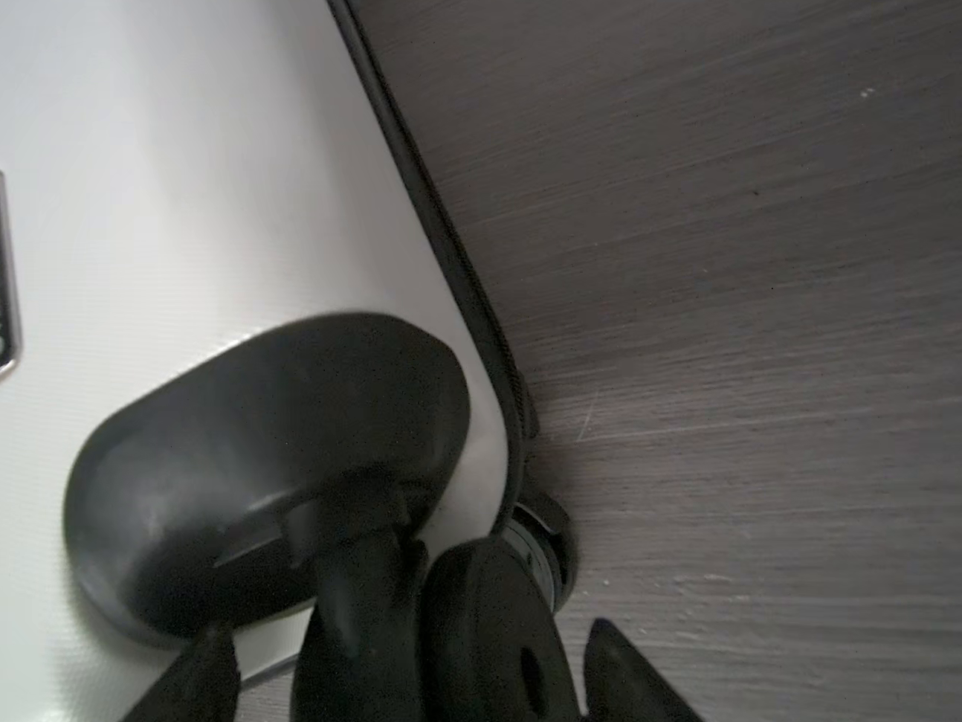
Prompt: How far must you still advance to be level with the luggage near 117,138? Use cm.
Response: 6.8 centimeters

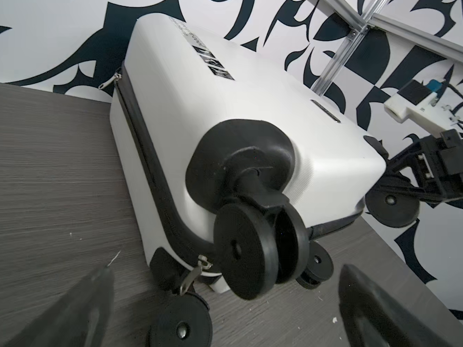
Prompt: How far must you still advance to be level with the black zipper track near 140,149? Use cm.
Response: 19.6 centimeters

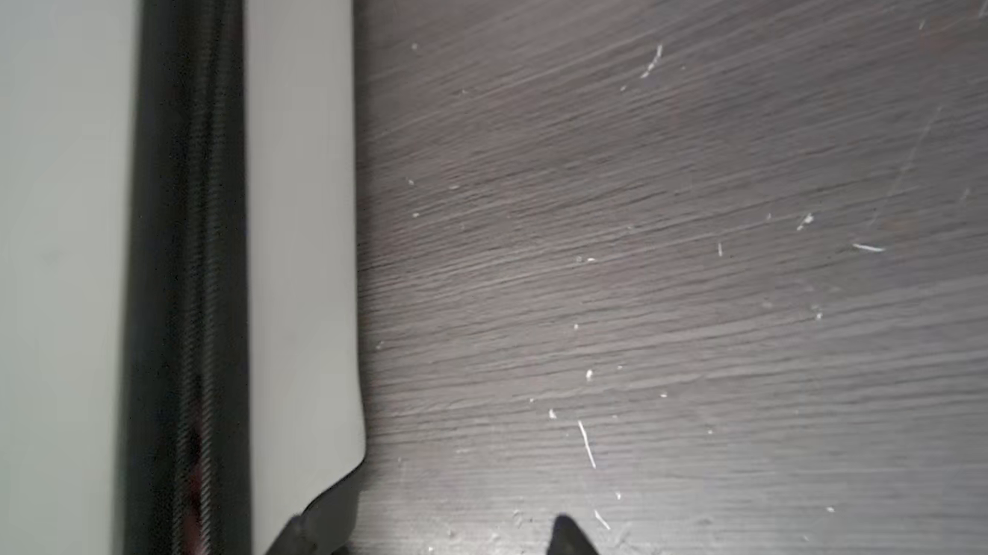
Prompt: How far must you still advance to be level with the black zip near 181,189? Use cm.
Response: 6.1 centimeters

